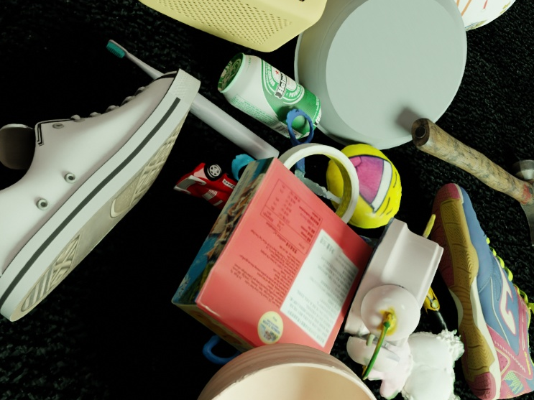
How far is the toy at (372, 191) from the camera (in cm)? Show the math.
Opposite edges: (365, 144), (365, 229)
Physical span ≈ 9.1 cm
Span in the image = 229 - 144 = 85 px
Focal length ≈ 660 px
Depth = focal length · physical span / span in the image = 660 · 9.1 / 85 = 70.7 cm
